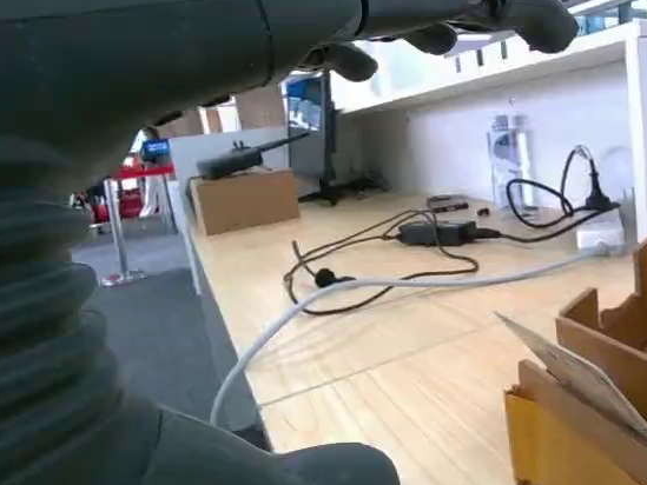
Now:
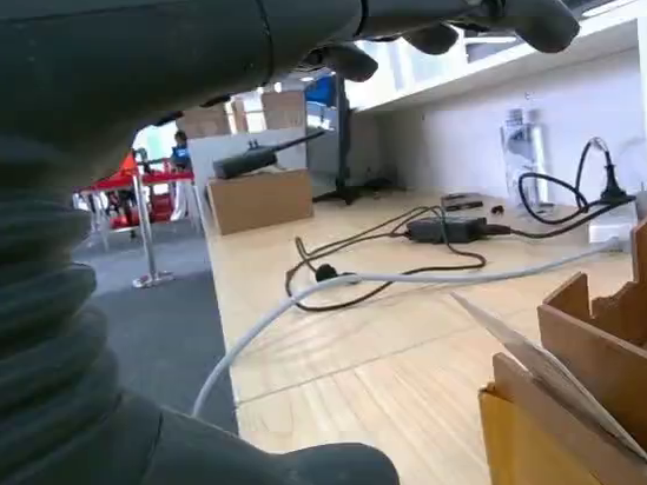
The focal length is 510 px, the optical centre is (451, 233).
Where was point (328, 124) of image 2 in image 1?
[311, 124]
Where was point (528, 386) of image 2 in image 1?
[555, 389]
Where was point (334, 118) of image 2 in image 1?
[318, 119]
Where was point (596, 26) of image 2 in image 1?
[587, 45]
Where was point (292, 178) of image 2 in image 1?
[280, 179]
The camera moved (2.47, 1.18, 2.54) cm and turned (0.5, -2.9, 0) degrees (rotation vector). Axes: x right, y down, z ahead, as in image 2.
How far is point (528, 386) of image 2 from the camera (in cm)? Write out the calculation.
Same point in image 1: (555, 389)
Lens distortion: small
Corrected for the turn = (555, 389) rotated by (-0.5, 2.9, 0) degrees = (583, 396)
Shift in x = 583 - 528 = 55 px
Pixels from centre = 583 - 451 = 132 px
Depth = (focal length * move right - pixels from centre * move ahead) / shift = (510 * 2.47 - 132 * 2.54) / 55 = (1259.7 - 335.28) / 55 = 924.42 / 55 = 16.8 cm
